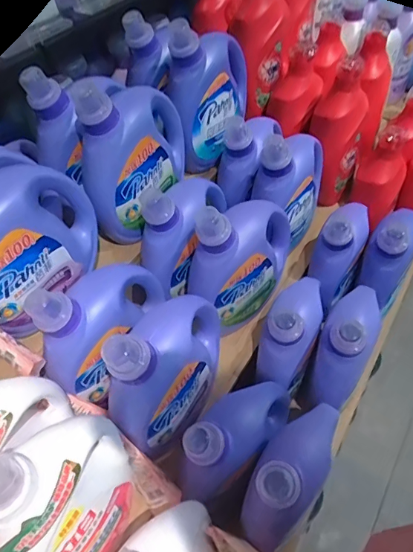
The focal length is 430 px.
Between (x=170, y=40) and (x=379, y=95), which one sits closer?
(x=170, y=40)

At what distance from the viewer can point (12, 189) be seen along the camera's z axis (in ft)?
1.938

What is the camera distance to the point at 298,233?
3.148 feet

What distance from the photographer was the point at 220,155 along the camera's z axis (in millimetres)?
950

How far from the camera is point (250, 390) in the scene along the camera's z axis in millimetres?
696

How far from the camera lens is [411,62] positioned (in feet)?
4.795

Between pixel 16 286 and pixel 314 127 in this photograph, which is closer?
pixel 16 286

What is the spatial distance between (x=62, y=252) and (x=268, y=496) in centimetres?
45.4

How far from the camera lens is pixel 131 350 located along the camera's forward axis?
0.526 metres

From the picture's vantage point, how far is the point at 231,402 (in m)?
0.665

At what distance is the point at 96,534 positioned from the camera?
21.96 inches

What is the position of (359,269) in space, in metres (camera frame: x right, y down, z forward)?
(0.324, -0.013, 0.916)

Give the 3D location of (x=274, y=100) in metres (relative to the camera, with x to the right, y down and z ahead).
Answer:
(0.168, -0.435, 1.074)

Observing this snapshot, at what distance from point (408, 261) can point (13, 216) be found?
0.729 meters

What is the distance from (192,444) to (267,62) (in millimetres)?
884

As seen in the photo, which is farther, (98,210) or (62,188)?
(98,210)

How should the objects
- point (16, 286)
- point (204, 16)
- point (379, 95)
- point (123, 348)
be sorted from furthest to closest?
point (379, 95), point (204, 16), point (16, 286), point (123, 348)

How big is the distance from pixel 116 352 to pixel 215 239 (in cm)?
25.3

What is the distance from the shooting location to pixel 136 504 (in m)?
0.659

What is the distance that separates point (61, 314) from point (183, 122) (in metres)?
0.479

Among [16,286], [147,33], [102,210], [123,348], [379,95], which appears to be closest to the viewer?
[123,348]

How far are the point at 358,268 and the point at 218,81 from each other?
1.592 feet

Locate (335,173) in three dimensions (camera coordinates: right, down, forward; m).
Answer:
(0.316, -0.251, 1.066)
